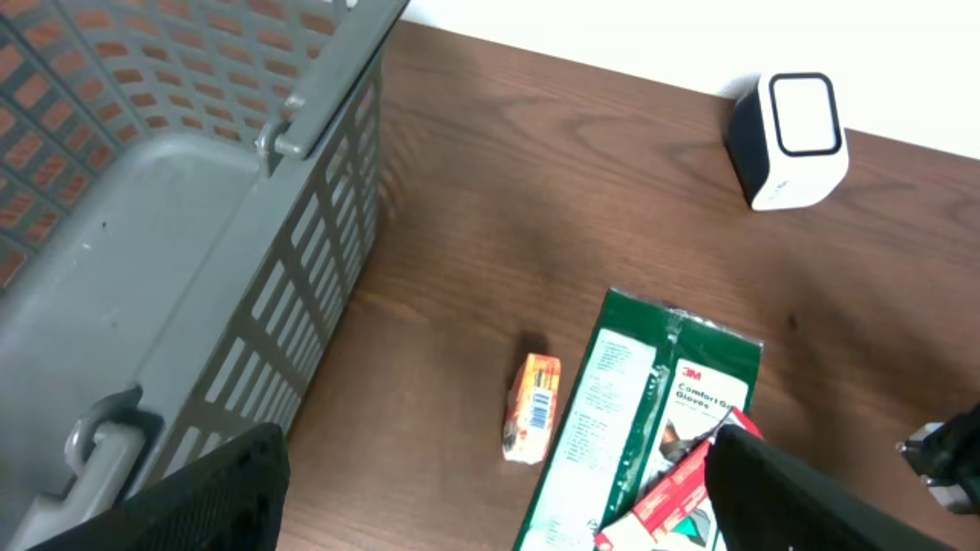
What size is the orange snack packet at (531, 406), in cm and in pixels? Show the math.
True size ≈ 7.7 cm
Edges: (523, 461), (539, 355)
Apparent size = √((539 − 523)² + (461 − 355)²) = 107 px
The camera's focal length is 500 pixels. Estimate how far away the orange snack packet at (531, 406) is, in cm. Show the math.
Depth = focal length × true size ÷ apparent size = 500 × 7.7 ÷ 107 = 36.0 cm
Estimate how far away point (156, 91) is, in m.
0.40
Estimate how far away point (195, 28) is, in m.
0.33
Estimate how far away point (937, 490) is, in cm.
25.8
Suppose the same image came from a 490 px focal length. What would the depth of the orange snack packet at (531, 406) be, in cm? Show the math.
Depth = focal length × true size ÷ apparent size = 490 × 7.7 ÷ 107 = 35.3 cm
